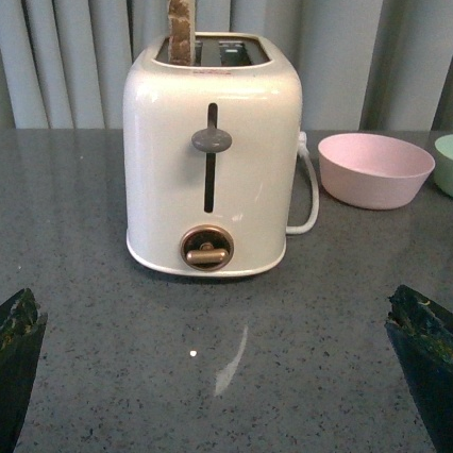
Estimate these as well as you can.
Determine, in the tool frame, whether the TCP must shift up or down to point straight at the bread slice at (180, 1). Shift up.
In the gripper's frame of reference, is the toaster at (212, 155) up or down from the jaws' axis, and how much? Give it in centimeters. Shift 4.0 cm down.
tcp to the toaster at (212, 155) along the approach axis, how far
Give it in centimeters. That'd be 17.4 cm.
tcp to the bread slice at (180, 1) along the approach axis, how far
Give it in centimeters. That'd be 27.5 cm.
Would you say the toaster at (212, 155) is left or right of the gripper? My answer: right.
